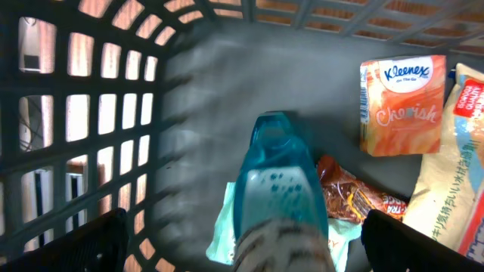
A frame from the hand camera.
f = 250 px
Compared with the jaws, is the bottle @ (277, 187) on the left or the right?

right

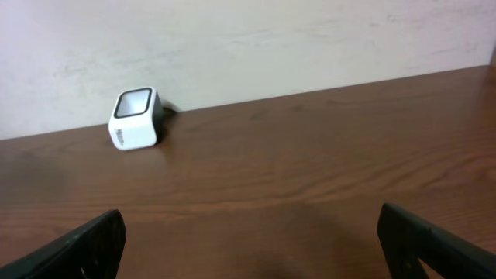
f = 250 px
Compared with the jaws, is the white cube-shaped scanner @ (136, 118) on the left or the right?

left

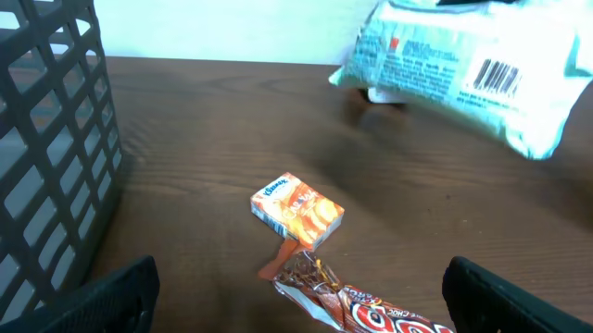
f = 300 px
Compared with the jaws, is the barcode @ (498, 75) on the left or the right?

right

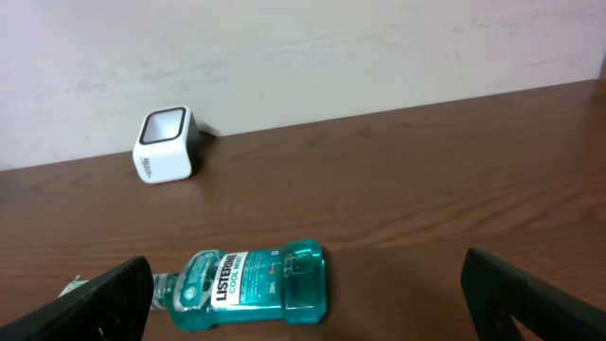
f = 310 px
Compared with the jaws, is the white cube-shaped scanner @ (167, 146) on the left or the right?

left

